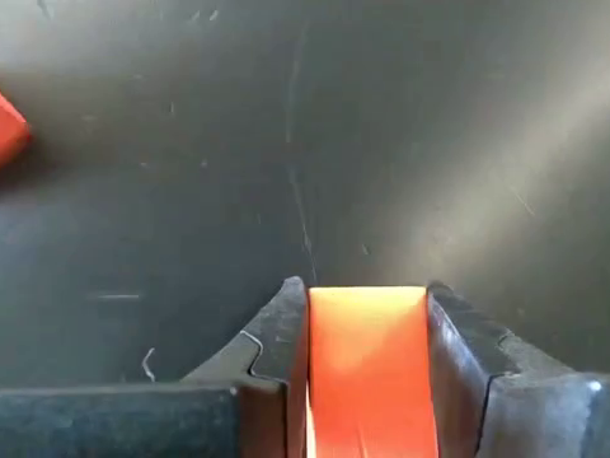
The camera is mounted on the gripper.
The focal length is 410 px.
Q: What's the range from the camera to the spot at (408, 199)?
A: 125 mm
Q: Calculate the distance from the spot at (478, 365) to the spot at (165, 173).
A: 98 mm
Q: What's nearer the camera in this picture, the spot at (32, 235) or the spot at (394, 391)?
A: The spot at (394, 391)
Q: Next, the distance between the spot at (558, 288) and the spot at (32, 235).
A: 155 mm
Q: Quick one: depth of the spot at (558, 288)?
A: 121 mm
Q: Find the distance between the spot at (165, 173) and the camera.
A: 123 mm
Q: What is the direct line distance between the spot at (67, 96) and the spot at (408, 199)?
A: 107 mm
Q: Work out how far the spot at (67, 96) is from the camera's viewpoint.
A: 127 mm
